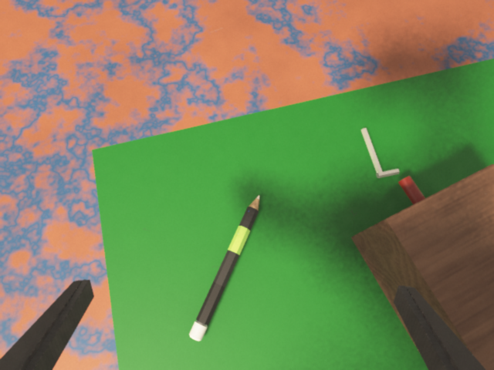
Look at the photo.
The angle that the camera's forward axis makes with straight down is 19°.
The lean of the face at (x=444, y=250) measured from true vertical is 90°.
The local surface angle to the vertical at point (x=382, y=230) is 0°.
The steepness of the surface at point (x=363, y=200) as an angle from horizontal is 0°.
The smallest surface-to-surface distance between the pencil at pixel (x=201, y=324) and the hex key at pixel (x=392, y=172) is 7.8 cm.
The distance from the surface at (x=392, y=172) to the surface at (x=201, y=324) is 14.8 cm.
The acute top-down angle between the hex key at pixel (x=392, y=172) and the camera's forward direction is 14°.
